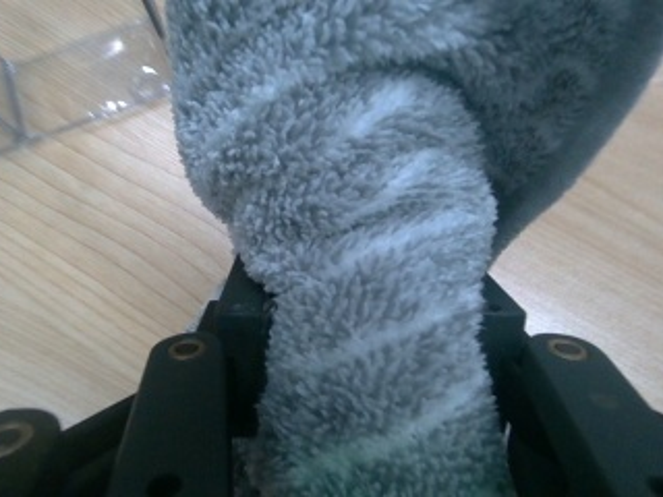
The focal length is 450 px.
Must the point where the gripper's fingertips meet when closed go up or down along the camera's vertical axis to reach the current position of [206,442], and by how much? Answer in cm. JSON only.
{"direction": "down", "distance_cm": 1.7}

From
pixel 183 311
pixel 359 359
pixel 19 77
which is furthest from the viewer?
pixel 19 77

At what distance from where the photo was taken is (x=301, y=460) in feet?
0.235

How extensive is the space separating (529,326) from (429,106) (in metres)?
0.148

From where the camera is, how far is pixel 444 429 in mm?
67

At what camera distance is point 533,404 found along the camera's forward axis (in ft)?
0.218

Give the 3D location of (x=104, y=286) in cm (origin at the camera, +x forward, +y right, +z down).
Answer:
(19.0, -9.8, 1.7)

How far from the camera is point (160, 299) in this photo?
0.189 m

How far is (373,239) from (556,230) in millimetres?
162

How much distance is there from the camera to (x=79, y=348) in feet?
0.599

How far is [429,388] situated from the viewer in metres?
0.068

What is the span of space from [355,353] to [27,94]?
0.229 m

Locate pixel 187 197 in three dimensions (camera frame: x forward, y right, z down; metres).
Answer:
(0.201, -0.066, -0.023)

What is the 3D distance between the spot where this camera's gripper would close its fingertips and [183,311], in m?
0.102

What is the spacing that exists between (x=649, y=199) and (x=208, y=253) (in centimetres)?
19.9

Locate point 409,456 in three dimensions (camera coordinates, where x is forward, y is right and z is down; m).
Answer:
(0.067, 0.011, 0.031)

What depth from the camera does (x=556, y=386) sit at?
0.064 m

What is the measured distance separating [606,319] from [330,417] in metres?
0.170

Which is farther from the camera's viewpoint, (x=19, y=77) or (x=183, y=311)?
(x=19, y=77)

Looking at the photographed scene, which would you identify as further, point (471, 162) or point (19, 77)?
point (19, 77)

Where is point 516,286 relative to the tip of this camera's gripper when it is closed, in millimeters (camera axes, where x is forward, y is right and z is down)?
(84, 76, 10)

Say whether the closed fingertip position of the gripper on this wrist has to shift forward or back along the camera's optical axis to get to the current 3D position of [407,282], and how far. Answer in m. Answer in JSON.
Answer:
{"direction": "back", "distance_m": 0.043}

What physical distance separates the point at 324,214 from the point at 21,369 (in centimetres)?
17.6

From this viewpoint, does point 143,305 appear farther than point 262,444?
Yes

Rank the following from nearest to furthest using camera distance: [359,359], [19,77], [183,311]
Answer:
[359,359]
[183,311]
[19,77]

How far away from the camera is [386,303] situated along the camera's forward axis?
7.0cm

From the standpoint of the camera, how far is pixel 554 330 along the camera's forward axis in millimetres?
193
